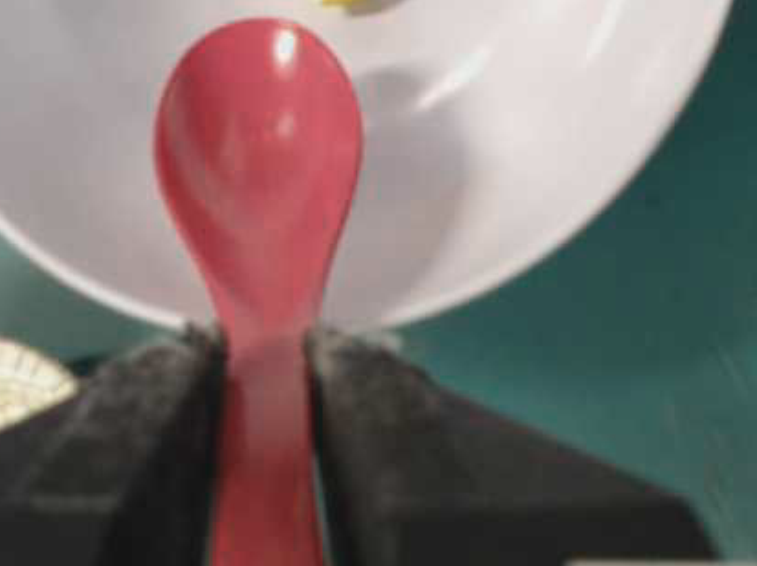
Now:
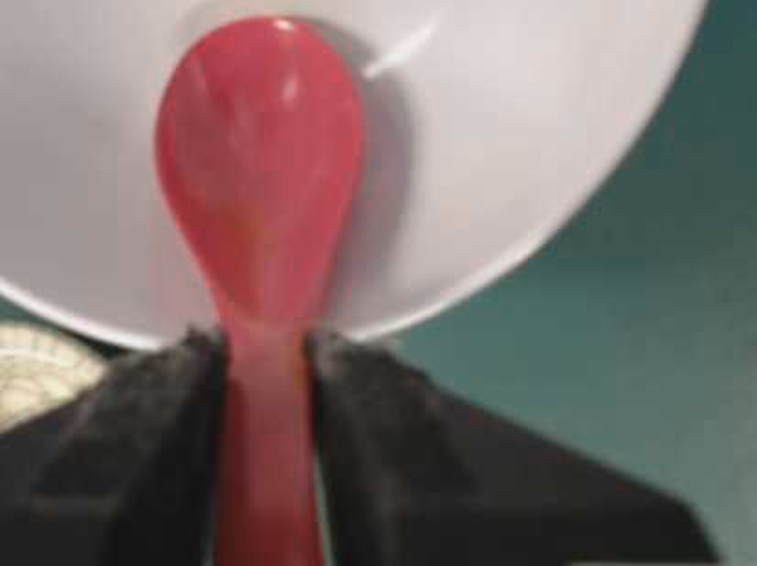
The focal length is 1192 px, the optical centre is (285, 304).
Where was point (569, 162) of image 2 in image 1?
[577, 177]
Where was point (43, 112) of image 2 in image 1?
[87, 119]
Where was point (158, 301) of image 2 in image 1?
[174, 272]
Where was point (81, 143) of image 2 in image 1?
[117, 151]
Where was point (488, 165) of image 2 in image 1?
[497, 198]
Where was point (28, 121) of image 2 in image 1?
[73, 122]
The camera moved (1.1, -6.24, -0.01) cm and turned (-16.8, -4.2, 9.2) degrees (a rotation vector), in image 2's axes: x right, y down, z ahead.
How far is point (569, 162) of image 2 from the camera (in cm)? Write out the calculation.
Match in image 1: (577, 177)
Lens distortion: small
With the camera's turn undone = (577, 177) rotated by (16.8, 4.2, -9.2) degrees = (644, -265)
Disparity in y = -265 - 162 = -427 px
Pixels from centre = -265 - 304 = -569 px
Depth = (focal length * move down - pixels from centre * move ahead) / disparity = (1192 * (-6.24) - (-569) * (-0.01)) / (-427) = (-7438.08 - 5.69) / (-427) = -7443.77 / (-427) = 17.4 cm
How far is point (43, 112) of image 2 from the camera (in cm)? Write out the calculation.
Match in image 1: (87, 119)
Lens distortion: small
With the camera's turn undone = (87, 119) rotated by (16.8, 4.2, -9.2) degrees = (104, -230)
Disparity in y = -230 - 112 = -342 px
Pixels from centre = -230 - 304 = -534 px
Depth = (focal length * move down - pixels from centre * move ahead) / disparity = (1192 * (-6.24) - (-534) * (-0.01)) / (-342) = (-7438.08 - 5.34) / (-342) = -7443.42 / (-342) = 21.8 cm
